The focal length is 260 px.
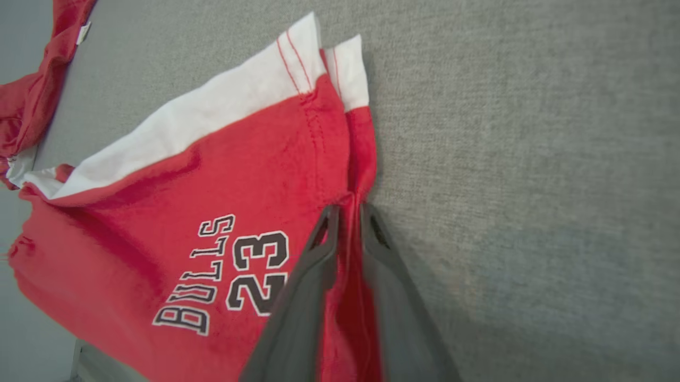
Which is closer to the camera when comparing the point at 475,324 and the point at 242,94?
the point at 475,324

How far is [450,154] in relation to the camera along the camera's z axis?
0.305 ft

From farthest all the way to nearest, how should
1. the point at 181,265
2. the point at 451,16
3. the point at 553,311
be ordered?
the point at 181,265, the point at 451,16, the point at 553,311

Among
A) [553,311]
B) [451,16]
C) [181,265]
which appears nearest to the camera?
[553,311]

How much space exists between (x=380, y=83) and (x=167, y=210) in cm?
13.3

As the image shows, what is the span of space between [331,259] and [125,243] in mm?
144

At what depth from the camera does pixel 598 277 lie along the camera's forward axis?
7.2cm

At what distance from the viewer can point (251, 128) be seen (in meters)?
0.116

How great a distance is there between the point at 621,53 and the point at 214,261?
6.80 inches

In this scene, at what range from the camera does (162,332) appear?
108mm

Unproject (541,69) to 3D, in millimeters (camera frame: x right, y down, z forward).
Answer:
(66, -39, 84)

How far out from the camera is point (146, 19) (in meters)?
0.219

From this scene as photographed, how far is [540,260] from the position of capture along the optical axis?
78 mm

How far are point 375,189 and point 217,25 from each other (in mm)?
150

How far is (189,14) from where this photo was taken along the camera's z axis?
0.182 m

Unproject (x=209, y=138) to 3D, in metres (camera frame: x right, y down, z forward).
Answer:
(-0.062, -0.024, 0.124)

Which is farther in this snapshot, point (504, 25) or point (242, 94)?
point (242, 94)

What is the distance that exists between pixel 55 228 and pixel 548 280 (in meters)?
0.245

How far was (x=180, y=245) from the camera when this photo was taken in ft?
0.457

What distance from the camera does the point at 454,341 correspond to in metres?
0.086

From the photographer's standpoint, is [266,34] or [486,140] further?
[266,34]

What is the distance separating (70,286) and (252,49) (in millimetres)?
164

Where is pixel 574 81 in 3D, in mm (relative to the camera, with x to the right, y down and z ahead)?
(73, -34, 79)
